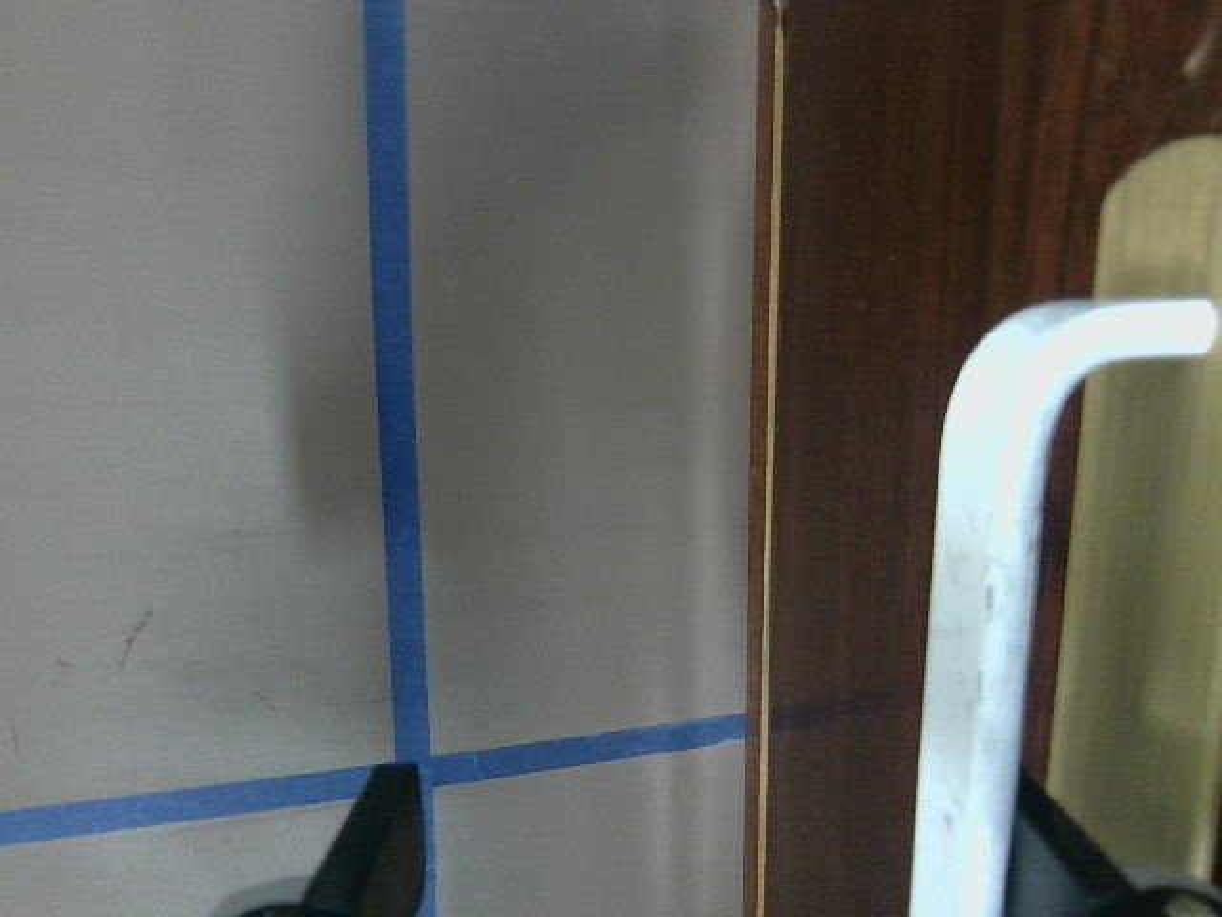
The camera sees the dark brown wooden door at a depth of 0.186 m.
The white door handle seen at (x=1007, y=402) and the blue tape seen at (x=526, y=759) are 0.201 m apart.
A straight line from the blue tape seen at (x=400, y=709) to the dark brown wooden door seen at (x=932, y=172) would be 0.201 m long.
